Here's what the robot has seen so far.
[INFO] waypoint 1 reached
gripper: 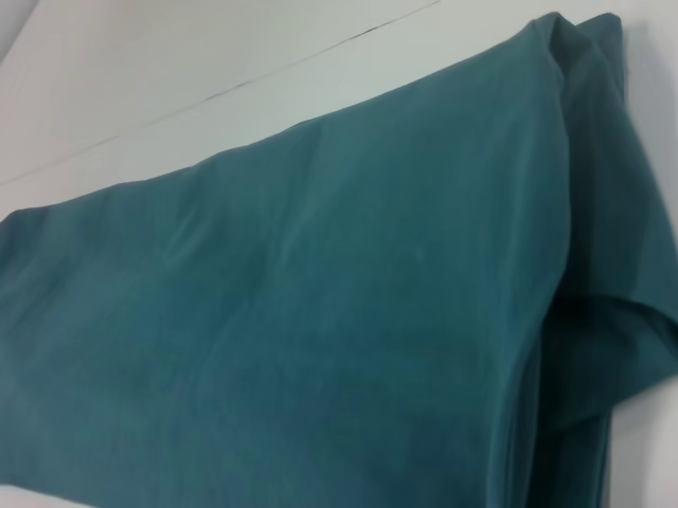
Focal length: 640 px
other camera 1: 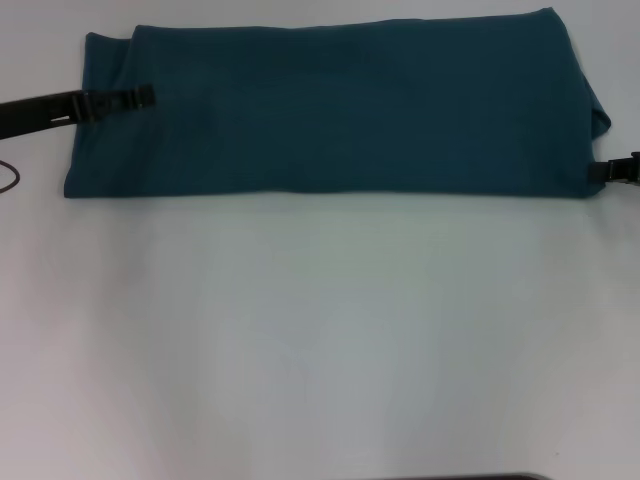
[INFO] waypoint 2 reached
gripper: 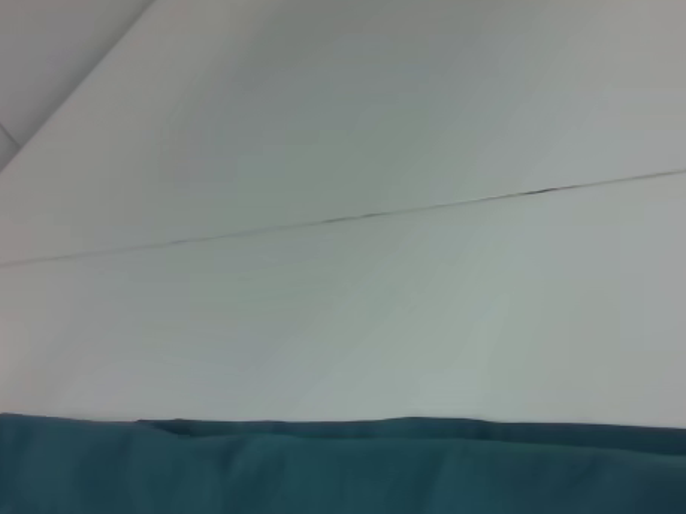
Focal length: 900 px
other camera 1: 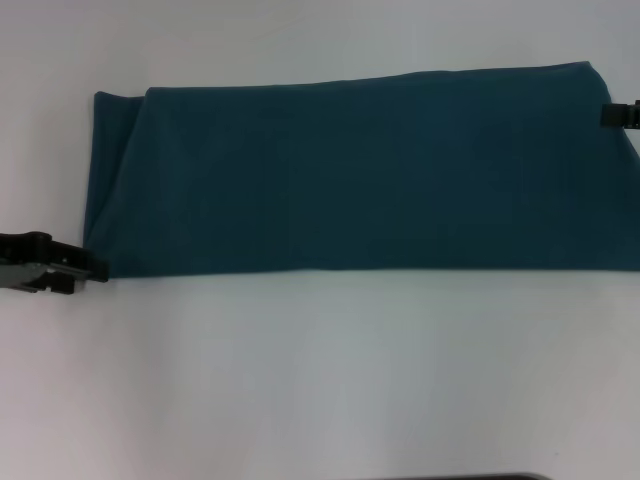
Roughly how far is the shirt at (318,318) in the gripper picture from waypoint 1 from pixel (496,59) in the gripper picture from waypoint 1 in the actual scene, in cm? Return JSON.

{"answer_cm": 15.4}

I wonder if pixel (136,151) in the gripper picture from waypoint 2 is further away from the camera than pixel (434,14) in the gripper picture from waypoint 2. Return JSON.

{"answer": true}

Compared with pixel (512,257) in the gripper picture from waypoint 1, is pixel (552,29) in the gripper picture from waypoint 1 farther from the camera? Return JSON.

{"answer": true}

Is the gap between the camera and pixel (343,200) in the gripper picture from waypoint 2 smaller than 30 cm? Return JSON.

{"answer": false}

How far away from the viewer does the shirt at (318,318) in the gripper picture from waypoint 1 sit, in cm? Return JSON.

{"answer_cm": 30.3}

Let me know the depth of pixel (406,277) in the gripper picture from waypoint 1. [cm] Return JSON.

{"answer_cm": 28.4}

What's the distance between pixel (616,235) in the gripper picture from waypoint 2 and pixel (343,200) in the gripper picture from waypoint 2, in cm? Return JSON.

{"answer_cm": 20.2}

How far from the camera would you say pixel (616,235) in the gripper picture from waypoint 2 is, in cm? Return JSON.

{"answer_cm": 42.4}

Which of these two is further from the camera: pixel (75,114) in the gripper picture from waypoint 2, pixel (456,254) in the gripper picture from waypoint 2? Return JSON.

{"answer": "pixel (75,114) in the gripper picture from waypoint 2"}

